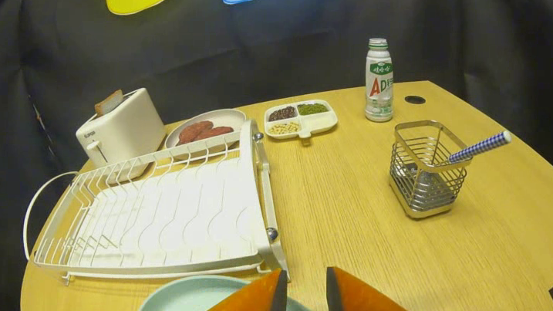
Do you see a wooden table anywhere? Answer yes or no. yes
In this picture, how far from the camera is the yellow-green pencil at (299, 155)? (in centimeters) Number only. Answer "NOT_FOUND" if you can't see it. NOT_FOUND
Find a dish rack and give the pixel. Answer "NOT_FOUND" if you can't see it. (157, 213)
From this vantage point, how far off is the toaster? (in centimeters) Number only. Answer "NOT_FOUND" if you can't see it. 43.6
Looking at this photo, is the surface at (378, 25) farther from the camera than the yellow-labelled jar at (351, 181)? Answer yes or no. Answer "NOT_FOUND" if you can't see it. NOT_FOUND
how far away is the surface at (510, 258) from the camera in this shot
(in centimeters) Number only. 16.6
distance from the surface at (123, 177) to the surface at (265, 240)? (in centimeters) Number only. 44.2
